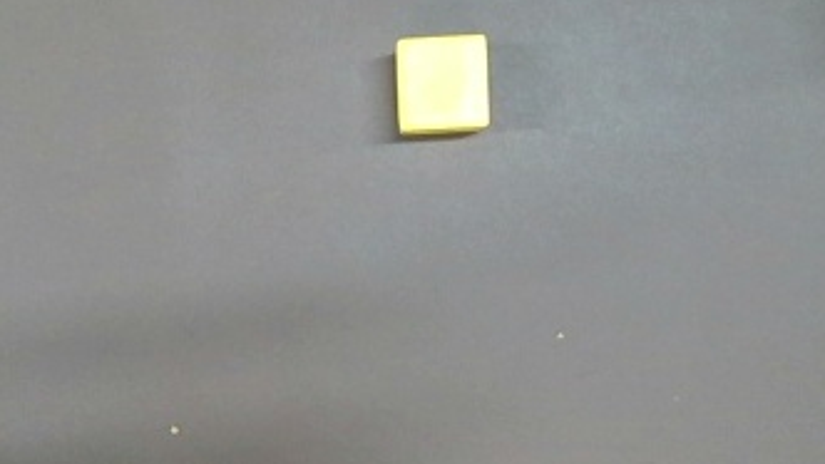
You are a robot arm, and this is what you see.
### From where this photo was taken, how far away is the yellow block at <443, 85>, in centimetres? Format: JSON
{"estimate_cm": 51.4}

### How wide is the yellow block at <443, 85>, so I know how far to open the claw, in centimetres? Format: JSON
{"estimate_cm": 4.8}

